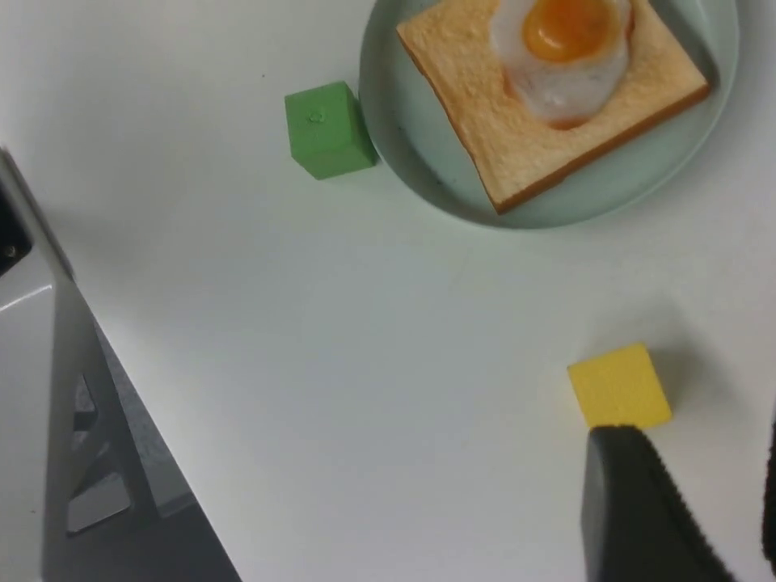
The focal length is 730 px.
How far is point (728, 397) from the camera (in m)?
0.332
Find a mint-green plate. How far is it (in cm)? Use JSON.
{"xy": [423, 152], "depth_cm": 39.1}
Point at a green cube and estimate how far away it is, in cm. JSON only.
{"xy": [333, 150], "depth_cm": 37.4}
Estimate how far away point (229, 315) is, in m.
0.410
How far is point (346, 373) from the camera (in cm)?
38.5
